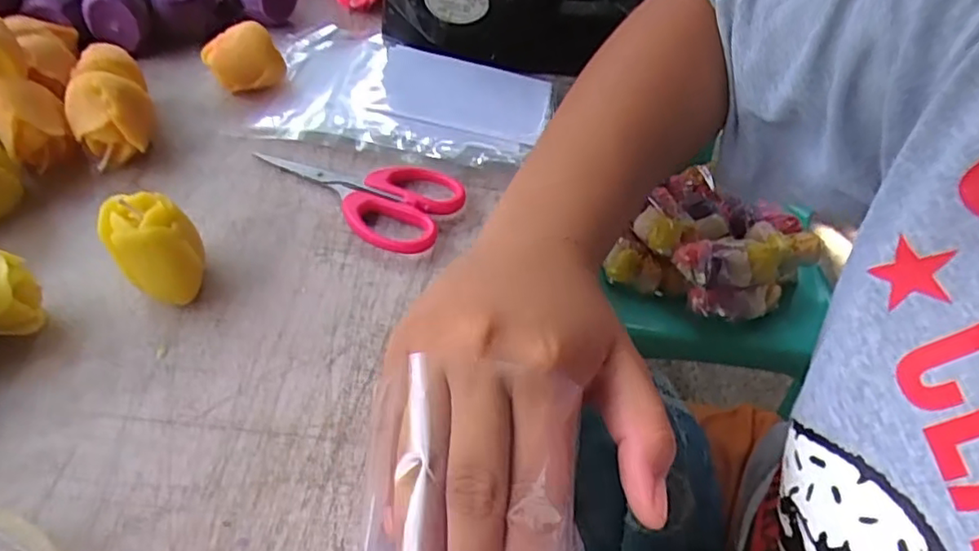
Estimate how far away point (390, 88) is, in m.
0.366
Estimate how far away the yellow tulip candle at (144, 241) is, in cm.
24.9
